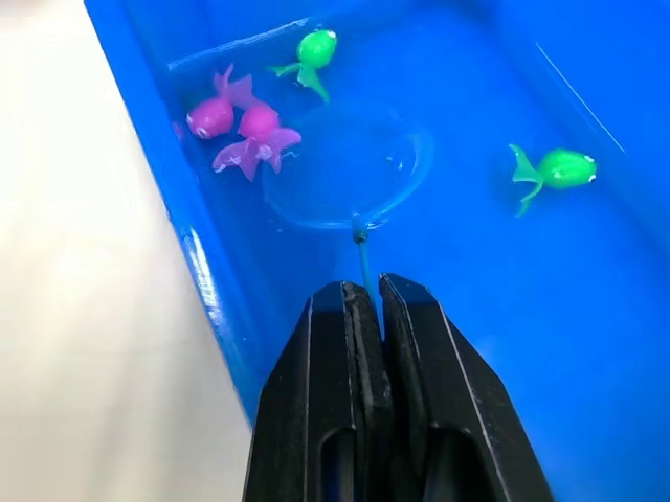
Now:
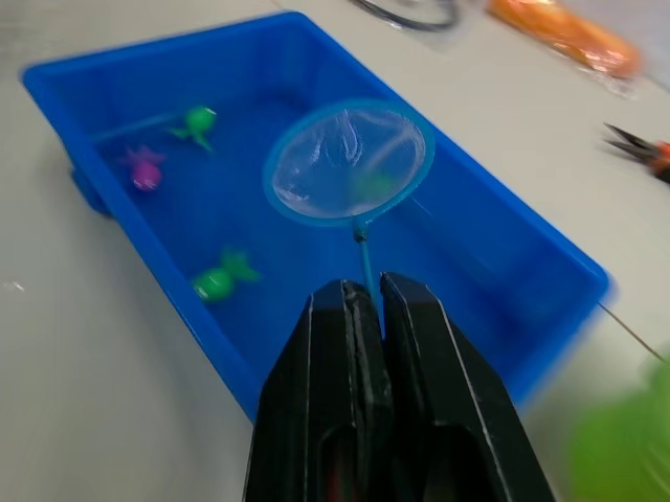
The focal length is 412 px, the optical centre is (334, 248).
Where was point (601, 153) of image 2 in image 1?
out of view
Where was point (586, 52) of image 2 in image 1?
out of view
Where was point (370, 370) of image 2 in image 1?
on the gripper
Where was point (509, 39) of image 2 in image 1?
out of view
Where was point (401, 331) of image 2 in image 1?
on the gripper
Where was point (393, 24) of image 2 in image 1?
out of view
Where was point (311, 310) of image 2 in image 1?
on the gripper
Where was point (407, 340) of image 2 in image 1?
on the gripper
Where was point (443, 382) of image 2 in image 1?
on the gripper
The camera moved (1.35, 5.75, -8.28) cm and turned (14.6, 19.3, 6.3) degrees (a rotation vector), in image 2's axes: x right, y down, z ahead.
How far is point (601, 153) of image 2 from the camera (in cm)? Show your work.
In image 1: out of view, so can't triangulate
Depth ≈ 44.3 cm
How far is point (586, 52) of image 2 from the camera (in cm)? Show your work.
In image 1: out of view, so can't triangulate
Depth ≈ 55.8 cm
